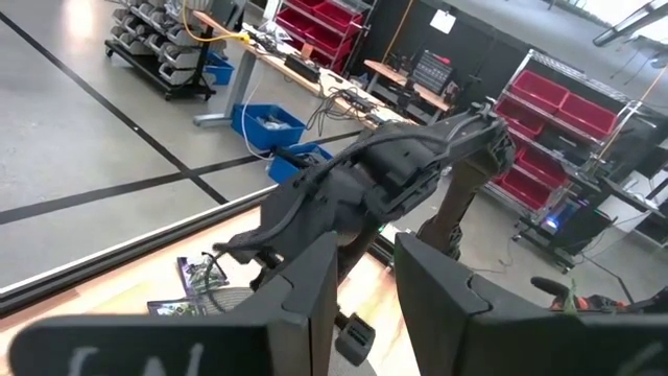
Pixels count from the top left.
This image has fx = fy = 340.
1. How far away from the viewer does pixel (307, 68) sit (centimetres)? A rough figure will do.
about 224cm
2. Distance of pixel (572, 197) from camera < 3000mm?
nope
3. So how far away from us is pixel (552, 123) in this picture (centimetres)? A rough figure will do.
about 387cm
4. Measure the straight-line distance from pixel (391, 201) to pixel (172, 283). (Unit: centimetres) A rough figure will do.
about 39cm
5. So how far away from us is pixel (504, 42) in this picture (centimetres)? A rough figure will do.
about 416cm
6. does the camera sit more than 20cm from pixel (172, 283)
yep
